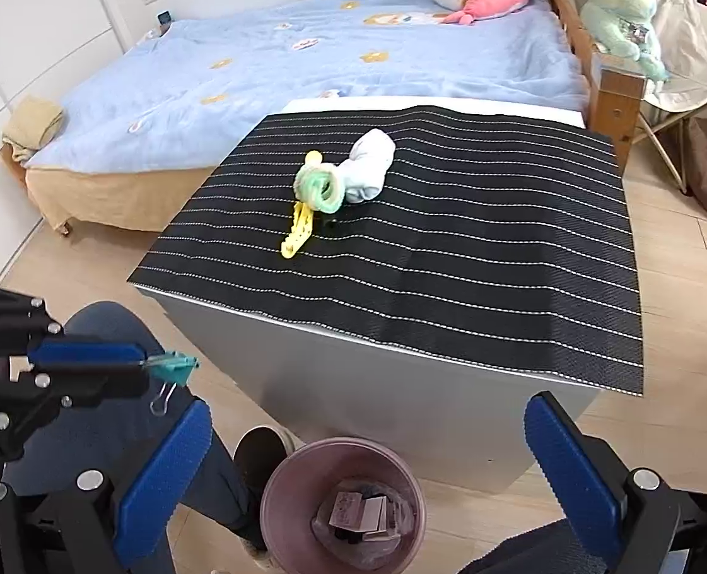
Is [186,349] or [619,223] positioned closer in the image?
[619,223]

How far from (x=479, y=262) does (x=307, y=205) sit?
13.7cm

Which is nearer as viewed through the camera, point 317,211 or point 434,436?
point 317,211

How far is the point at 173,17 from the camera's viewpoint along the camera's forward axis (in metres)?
1.59

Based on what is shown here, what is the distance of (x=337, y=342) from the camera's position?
25.8cm

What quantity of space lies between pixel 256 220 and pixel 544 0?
1281mm

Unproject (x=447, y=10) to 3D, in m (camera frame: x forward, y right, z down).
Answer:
(1.007, 0.299, -0.905)

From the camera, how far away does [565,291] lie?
23.1 centimetres

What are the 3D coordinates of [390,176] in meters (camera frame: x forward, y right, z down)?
(0.333, 0.032, -0.097)

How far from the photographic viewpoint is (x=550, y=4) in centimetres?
95.2

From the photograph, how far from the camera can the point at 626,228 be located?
0.849ft

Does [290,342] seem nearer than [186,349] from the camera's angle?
Yes

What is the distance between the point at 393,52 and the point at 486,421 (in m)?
0.81

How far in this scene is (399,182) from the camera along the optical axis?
328 millimetres

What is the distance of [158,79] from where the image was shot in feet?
3.62

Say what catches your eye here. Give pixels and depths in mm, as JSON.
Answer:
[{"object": "green scrunchie", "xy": [321, 189], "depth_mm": 292}, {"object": "pinkish trash bin", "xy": [344, 514], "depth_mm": 548}, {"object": "teal binder clip", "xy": [173, 370], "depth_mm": 166}, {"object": "white rolled sock", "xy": [372, 170], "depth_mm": 304}, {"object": "yellow hair clip", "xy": [299, 233], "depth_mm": 303}, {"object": "black striped mat", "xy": [416, 236], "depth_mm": 290}]

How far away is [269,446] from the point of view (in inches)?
25.78

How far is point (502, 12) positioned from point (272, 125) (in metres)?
0.91
